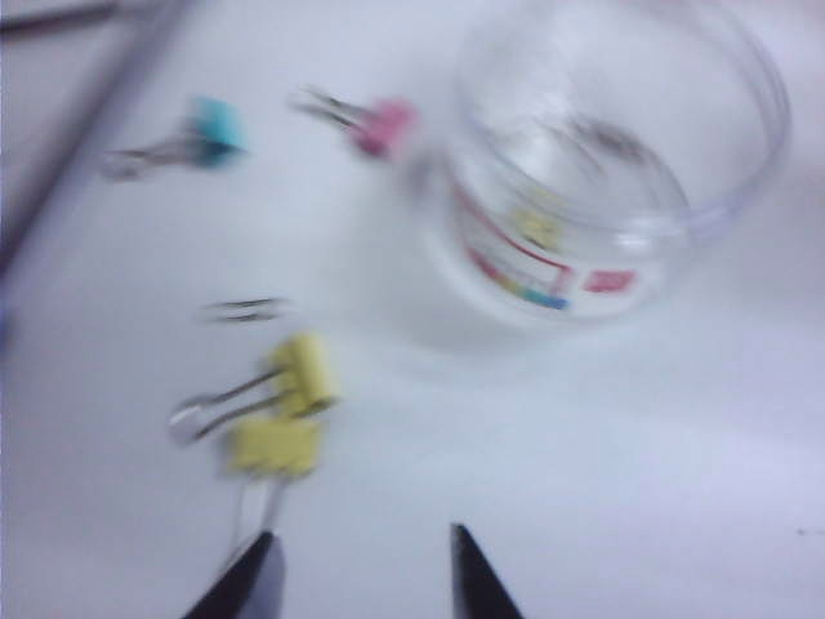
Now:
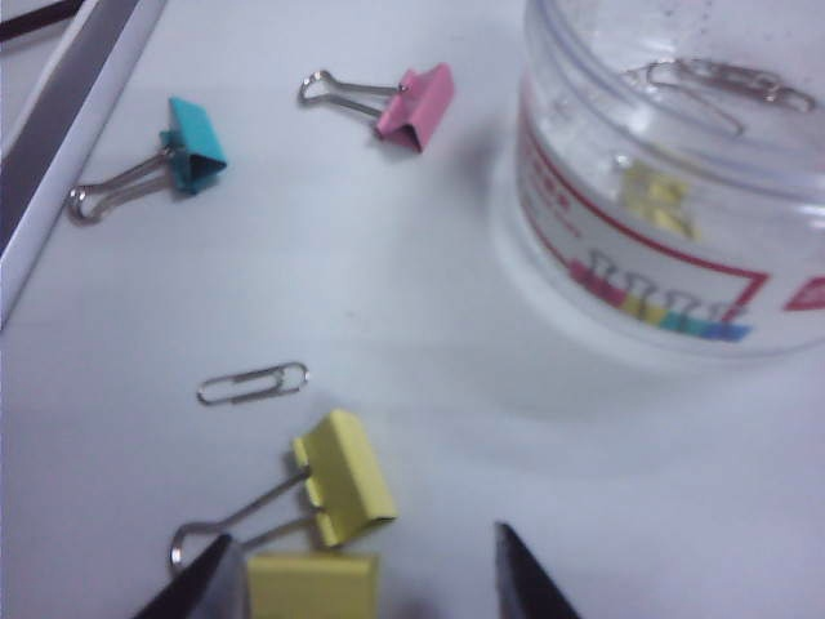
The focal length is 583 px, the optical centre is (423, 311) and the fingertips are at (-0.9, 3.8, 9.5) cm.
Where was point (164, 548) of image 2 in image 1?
[166, 416]
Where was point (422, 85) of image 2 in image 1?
[388, 112]
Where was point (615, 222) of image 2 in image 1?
[492, 225]
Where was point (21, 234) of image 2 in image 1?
[66, 183]
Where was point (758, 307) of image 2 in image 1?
[568, 287]
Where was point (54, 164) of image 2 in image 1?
[91, 134]
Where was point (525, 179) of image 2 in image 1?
[452, 192]
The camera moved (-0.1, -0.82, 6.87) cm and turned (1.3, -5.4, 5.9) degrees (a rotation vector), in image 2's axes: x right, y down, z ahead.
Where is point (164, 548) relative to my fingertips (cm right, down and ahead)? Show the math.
In image 1: (166, 416)
Lens distortion: small
Without the rotation = (166, 416) rotated by (-1.3, 5.4, -5.9) degrees = (240, 448)
Parallax in y = 448 − 548 = -100 px
Pixels from centre = 448 − 311 = 137 px
Depth = (focal length × move down − pixels from centre × move ahead) ÷ parallax = (583 × (-0.82) − 137 × 6.87) ÷ (-100) = (-478.06 − 941.19) ÷ (-100) = -1419.25 ÷ (-100) = 14.2 cm
Right of the camera = (x − centre x) × depth ÷ focal length = (164 − 423) × 14.2 ÷ 583 = -6.3 cm
Down from the camera = (y − centre y) × depth ÷ focal length = (548 − 311) × 14.2 ÷ 583 = 5.8 cm
From the fingertips = (right, down, depth) − fingertips = (-6.3, 5.8, 14.2) − (-0.9, 3.8, 9.5) = (-5.4, 2.0, 4.7) cm
Would the fingertips close on that exact spot? no
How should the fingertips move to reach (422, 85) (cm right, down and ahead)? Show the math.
In image 1: (388, 112)
Lens distortion: small
Without the rotation = (388, 112) rotated by (-1.3, 5.4, -5.9) degrees = (424, 129)
Parallax in y = 129 − 85 = 44 px
Pixels from centre = 129 − 311 = -182 px
Depth = (focal length × move down − pixels from centre × move ahead) ÷ parallax = (583 × (-0.82) − (-182) × 6.87) ÷ 44 = (-478.06 − (-1250.34)) ÷ 44 = 772.28 ÷ 44 = 17.6 cm
Right of the camera = (x − centre x) × depth ÷ focal length = (422 − 423) × 17.6 ÷ 583 = 0.0 cm
Down from the camera = (y − centre y) × depth ÷ focal length = (85 − 311) × 17.6 ÷ 583 = -6.8 cm
From the fingertips = (right, down, depth) − fingertips = (0.0, -6.8, 17.6) − (-0.9, 3.8, 9.5) = (0.9, -10.6, 8.1) cm
Would the fingertips close on that exact spot? no
